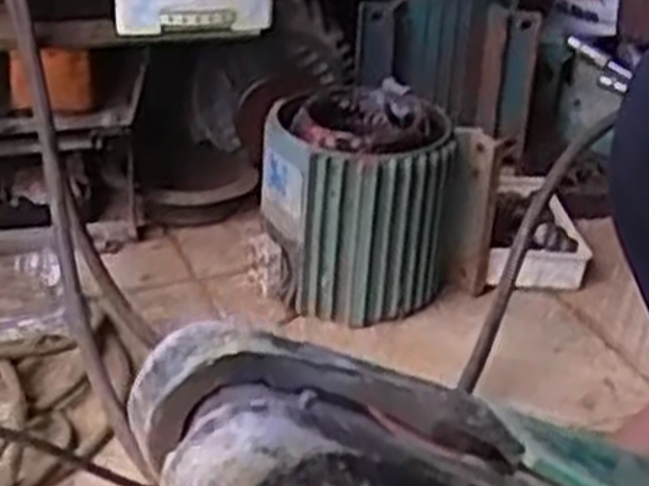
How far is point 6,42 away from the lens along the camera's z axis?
0.87 metres

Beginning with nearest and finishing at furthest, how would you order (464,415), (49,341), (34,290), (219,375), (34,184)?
1. (219,375)
2. (464,415)
3. (49,341)
4. (34,290)
5. (34,184)

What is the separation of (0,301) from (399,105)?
0.37m

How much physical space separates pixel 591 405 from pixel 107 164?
475mm

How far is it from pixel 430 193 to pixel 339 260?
0.09 meters

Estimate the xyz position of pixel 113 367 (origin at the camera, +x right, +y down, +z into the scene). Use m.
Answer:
(-0.160, 0.094, 0.837)

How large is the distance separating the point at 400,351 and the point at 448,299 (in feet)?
0.27

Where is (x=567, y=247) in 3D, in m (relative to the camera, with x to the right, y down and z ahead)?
(0.224, 0.004, 0.992)

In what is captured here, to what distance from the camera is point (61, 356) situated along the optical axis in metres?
0.82

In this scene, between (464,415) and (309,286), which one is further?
(309,286)

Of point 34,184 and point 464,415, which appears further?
point 34,184

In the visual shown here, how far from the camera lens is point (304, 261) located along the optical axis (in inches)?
35.17

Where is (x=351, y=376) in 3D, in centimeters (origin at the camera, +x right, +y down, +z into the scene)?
(0.5, 2.4, 19.7)

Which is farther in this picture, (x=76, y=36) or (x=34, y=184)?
(x=34, y=184)

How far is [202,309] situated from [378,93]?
9.56 inches

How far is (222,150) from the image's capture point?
109.6 centimetres

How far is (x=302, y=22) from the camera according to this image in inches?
42.19

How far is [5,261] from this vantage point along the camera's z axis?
0.94m

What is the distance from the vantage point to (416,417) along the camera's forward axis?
0.20 meters

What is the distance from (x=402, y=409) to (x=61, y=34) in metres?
0.75

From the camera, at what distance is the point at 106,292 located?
2.969 ft

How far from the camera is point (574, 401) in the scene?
833 millimetres

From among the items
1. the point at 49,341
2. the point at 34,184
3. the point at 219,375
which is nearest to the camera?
the point at 219,375
